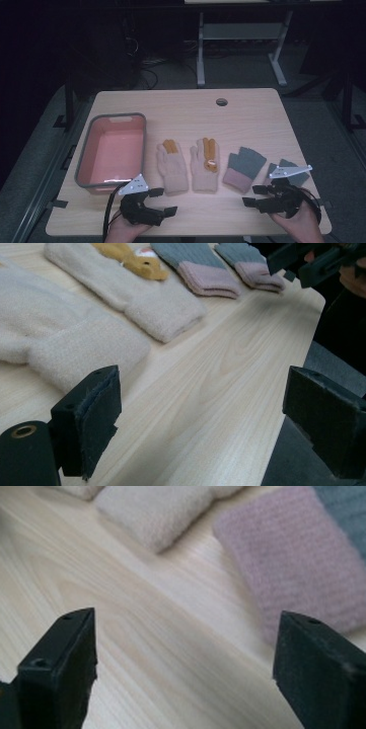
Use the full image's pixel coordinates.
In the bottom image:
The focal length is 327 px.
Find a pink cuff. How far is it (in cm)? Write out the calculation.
Location: (309, 555)
Edges: (251, 590), (350, 543)
Span in pixels = √((350 − 251)² + (590 − 543)²) = 110 px
Physical span ≈ 5.0 cm
Depth = focal length × physical span / span in pixels = 327 × 5.0 / 110 = 14.9 cm
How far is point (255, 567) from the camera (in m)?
0.155
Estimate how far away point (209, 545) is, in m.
0.194
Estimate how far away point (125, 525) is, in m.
0.217
